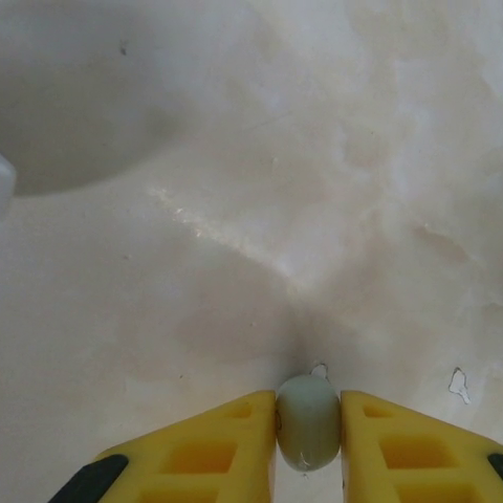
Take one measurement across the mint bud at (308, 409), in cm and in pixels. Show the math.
Actual size ≈ 1.9 cm
Edges: (308, 375), (308, 471)
Apparent size = 471 - 375 = 96 px
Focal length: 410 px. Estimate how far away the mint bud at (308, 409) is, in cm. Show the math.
Distance = focal length · actual size / apparent size = 410 · 1.9 / 96 = 8.1 cm
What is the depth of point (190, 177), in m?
0.075
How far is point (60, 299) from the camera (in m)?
0.070
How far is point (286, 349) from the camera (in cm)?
9.4
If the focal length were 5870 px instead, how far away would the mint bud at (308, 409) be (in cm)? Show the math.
Distance = focal length · actual size / apparent size = 5870 · 1.9 / 96 = 116.2 cm
